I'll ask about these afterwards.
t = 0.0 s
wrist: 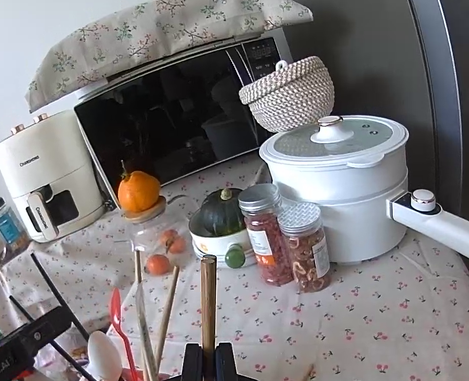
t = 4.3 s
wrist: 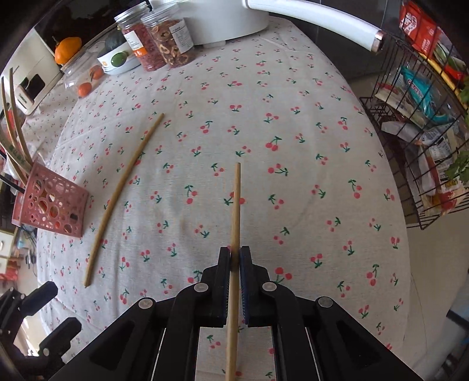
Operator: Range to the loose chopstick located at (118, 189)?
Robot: Roughly 17.6 cm
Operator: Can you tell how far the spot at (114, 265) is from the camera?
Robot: Roughly 15.3 cm
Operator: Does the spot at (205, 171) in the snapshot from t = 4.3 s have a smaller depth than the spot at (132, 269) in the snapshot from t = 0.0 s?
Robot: Yes
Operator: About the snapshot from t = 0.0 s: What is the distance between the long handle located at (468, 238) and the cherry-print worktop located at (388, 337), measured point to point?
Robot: Roughly 15.6 cm
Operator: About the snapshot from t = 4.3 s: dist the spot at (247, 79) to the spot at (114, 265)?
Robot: Roughly 27.1 cm
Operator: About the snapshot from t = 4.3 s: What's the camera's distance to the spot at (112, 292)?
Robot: Roughly 14.5 cm
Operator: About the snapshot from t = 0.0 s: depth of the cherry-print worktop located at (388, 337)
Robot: Roughly 31.8 cm
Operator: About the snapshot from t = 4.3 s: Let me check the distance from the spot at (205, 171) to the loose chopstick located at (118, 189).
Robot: Roughly 10.8 cm
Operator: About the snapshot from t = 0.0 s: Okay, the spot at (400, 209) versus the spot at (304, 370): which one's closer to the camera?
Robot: The spot at (304, 370)
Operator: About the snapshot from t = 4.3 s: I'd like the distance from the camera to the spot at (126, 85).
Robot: Roughly 23.9 cm
